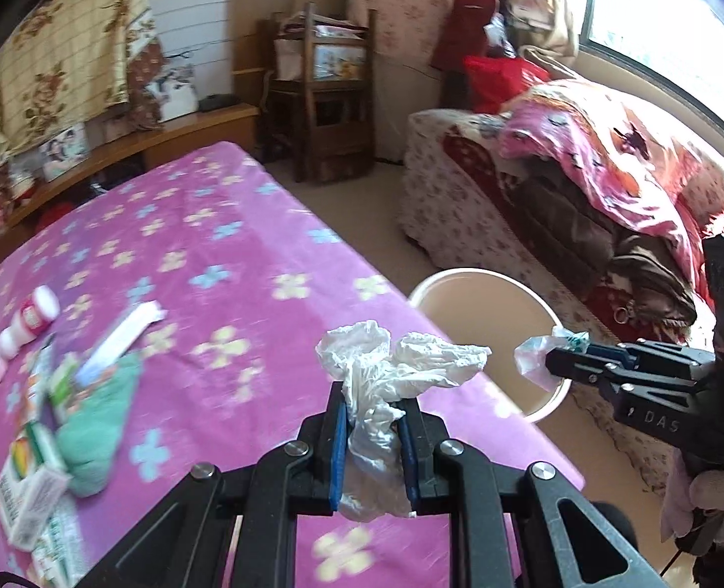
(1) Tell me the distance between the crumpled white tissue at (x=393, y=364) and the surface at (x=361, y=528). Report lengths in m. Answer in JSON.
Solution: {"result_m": 0.134}
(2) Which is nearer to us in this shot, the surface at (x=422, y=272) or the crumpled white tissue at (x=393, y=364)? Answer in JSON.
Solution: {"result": "crumpled white tissue at (x=393, y=364)"}
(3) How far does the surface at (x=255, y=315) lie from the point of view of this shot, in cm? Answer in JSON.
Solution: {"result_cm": 27.7}
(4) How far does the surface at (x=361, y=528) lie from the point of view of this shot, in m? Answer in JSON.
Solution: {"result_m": 0.158}
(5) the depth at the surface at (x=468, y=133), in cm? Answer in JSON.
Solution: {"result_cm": 66.9}
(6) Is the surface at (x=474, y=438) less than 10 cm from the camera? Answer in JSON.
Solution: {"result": false}
